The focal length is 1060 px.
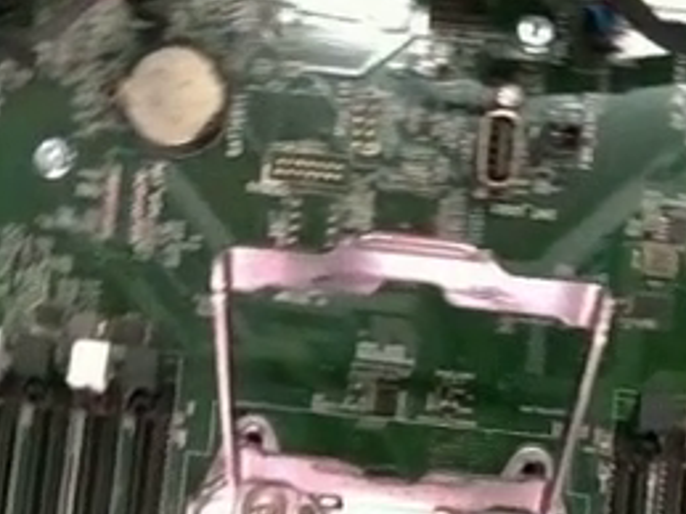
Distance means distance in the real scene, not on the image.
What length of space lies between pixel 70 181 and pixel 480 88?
0.086 metres

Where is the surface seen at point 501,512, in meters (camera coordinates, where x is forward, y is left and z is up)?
(0.201, -0.031, -0.049)

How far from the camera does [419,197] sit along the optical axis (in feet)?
0.696

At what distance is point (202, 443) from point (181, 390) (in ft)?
0.037

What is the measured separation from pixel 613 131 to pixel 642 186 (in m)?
0.013

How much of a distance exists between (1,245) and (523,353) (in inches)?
4.23

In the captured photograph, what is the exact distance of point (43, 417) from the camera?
8.13 inches

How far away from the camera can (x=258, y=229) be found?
21.3 cm

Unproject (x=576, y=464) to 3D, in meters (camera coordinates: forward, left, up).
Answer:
(0.206, -0.046, -0.041)

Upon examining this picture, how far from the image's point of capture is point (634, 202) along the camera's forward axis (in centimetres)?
21.1

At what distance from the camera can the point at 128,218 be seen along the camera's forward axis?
0.703ft

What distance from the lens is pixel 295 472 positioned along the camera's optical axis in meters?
0.203

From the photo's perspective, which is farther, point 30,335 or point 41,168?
point 41,168

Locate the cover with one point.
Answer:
[409,263]

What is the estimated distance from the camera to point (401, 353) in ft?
0.688

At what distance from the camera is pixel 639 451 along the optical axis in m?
0.196
